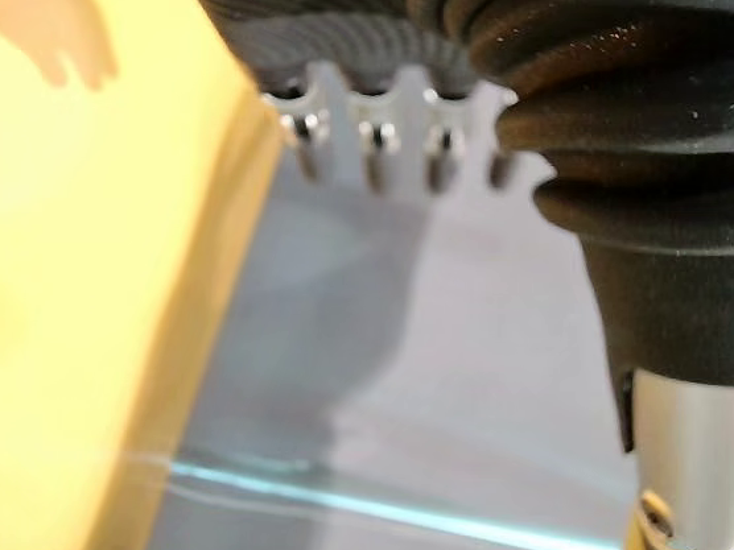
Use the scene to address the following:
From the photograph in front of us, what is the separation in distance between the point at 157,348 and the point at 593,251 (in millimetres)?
336

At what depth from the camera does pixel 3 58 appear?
12.5cm

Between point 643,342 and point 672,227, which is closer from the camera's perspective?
point 672,227

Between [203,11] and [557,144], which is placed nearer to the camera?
[557,144]

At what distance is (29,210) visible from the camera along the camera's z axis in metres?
0.156

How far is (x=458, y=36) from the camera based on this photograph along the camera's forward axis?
0.073 meters

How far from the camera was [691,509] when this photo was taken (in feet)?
0.286

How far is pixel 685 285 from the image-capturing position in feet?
0.226

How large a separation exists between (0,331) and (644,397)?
0.217m

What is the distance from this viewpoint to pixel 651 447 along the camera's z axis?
90 millimetres

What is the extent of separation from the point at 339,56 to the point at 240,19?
22 millimetres

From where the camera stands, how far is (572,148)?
0.065 m

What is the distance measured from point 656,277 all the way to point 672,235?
0.051 feet

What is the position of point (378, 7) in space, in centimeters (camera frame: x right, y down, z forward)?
(0.2, -5.3, 7.9)

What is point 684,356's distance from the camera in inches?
3.00

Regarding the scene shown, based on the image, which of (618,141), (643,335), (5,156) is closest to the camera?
(618,141)

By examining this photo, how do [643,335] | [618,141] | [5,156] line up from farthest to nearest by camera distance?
[5,156]
[643,335]
[618,141]

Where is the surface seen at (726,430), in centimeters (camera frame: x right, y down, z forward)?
(7.4, 3.2, 7.8)

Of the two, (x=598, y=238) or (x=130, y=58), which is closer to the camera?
(x=598, y=238)

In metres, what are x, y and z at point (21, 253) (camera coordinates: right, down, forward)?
(-0.131, -0.008, 0.160)

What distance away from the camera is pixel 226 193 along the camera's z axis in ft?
1.191
